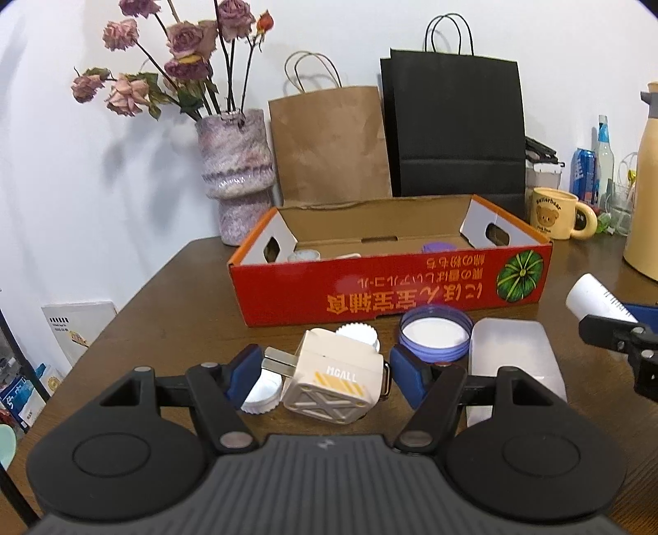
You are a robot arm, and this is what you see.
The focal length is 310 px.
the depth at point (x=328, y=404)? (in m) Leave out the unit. 0.131
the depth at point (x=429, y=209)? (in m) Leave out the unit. 0.466
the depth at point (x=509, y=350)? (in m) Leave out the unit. 0.176
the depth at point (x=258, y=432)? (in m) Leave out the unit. 0.189
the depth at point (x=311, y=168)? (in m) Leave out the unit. 0.531
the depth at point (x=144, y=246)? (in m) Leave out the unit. 0.667
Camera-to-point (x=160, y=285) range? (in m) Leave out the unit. 0.427
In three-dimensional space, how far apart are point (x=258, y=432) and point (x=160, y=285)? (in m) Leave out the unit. 0.332
